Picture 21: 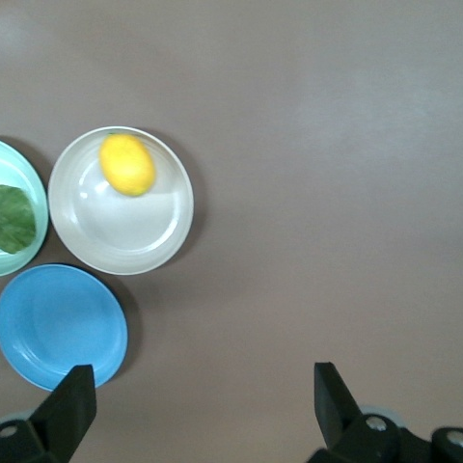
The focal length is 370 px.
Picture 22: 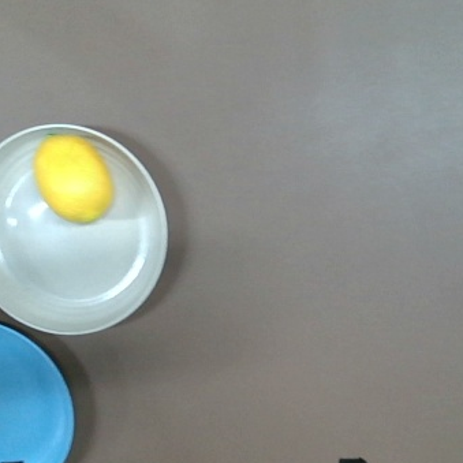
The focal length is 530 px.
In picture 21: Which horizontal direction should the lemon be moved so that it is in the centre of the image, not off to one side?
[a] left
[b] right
[b] right
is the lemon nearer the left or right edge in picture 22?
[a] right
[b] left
[b] left
